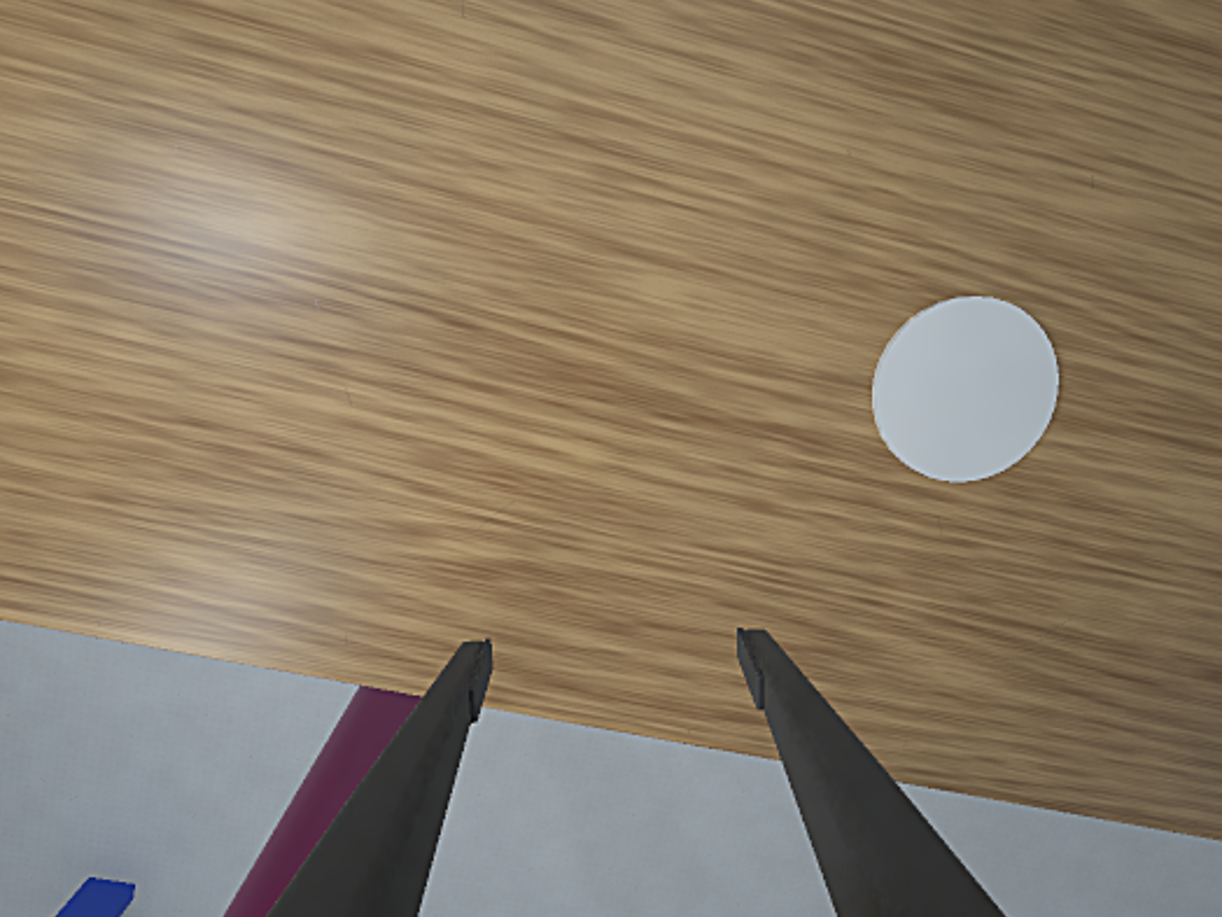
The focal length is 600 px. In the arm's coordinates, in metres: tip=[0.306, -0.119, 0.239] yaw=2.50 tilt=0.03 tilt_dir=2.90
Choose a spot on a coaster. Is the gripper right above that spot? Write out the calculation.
Coaster: at (964, 388)
Going straight down, the gripper lands at: (598, 461)
Gap right in the picture ≈ 0.167 m
Gap up in the picture ≈ 0.027 m
Picture right, in the arm's axes = (cos(yaw), sin(yaw)) = (cos(2.50), sin(2.50)) = (-0.801, 0.598)
Picture up, in the arm's axes = (-sin(yaw), cos(yaw)) = (-0.598, -0.801)
Move = gap right × picture right + gap up × picture up = 0.167 × (-0.801, 0.598) + 0.027 × (-0.598, -0.801) = (-0.150, 0.078) m
New position = tip + move = (0.306, -0.119) + (-0.150, 0.078) = (0.156, -0.041) m
Distance to move = √((-0.150)² + 0.078²) = 0.169 m
Lined up (within 0.02 m)? 0.169 ≥ 0.02, so no
